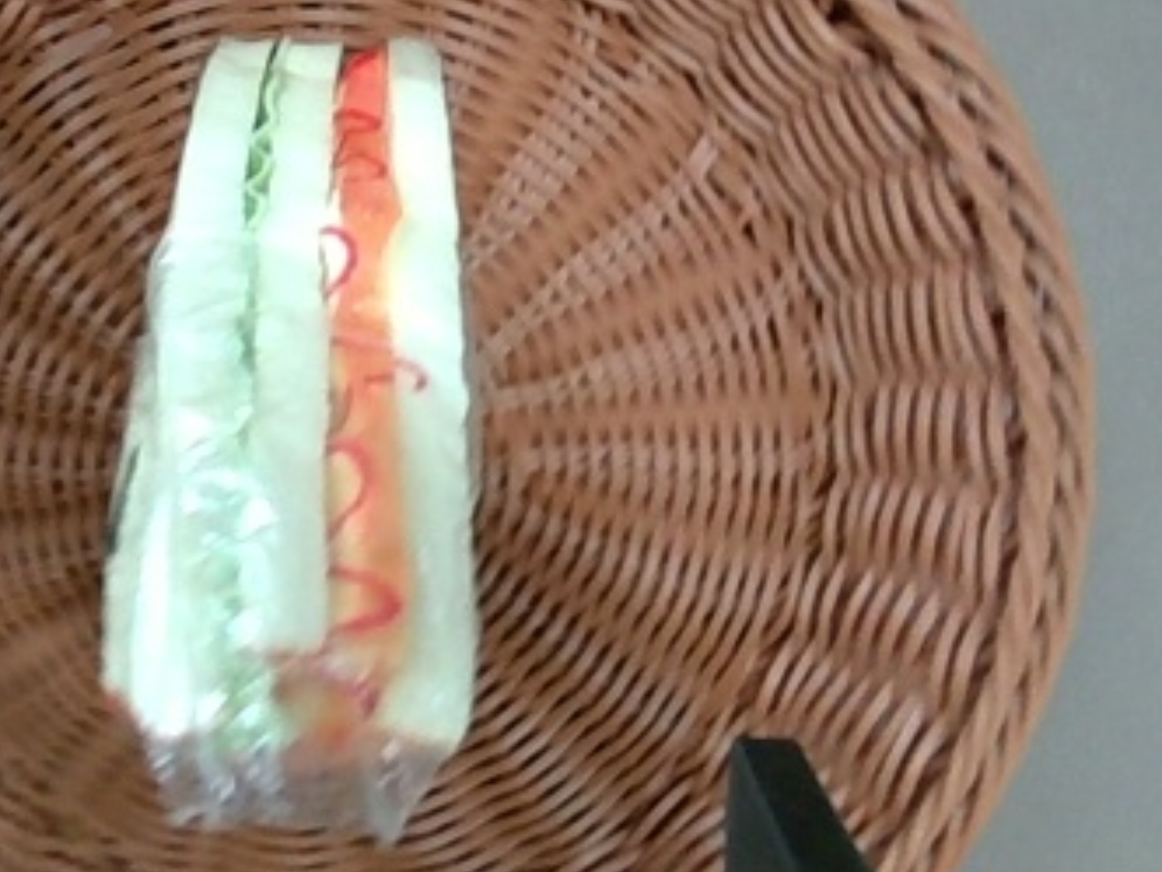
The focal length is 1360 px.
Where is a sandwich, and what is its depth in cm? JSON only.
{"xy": [299, 428], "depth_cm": 21.5}
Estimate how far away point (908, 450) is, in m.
0.28
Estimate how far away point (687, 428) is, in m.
0.30
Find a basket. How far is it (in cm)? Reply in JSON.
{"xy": [782, 341], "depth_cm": 29.9}
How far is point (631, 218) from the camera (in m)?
0.30
